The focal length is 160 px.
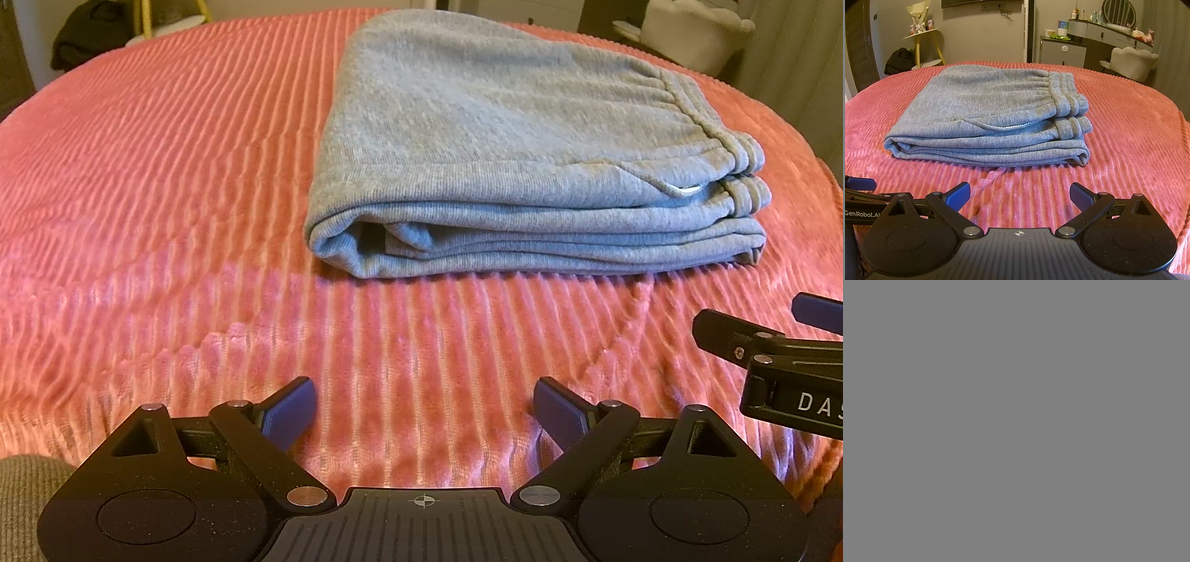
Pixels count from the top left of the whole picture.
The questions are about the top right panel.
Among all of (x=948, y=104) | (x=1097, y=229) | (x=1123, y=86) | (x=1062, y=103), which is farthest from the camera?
(x=1123, y=86)

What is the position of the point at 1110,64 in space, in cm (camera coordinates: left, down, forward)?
(-79.0, -73.4, 112.7)

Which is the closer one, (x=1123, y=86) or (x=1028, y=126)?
(x=1028, y=126)

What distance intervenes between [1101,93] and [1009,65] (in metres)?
0.344

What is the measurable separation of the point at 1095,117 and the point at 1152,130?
0.159 metres

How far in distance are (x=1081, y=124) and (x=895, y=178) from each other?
0.278 m

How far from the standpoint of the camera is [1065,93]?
0.717 feet

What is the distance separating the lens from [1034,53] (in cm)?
144.1

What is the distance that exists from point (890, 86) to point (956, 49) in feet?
5.116

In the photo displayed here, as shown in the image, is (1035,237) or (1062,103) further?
(1062,103)

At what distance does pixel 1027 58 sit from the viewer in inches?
56.84

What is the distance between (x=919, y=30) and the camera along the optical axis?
3.714ft

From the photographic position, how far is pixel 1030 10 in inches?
43.10

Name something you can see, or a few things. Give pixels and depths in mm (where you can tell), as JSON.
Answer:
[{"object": "grey pants", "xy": [982, 114]}, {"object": "yellow-legged side table", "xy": [918, 50], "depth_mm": 1262}, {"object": "pink ribbed bedspread", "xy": [1125, 129], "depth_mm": 285}]

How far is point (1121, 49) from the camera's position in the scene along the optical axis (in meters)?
0.940

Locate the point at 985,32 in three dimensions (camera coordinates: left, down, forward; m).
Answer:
(0.425, -1.346, 1.504)

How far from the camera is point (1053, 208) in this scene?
0.551ft

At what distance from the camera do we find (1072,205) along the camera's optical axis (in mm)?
169
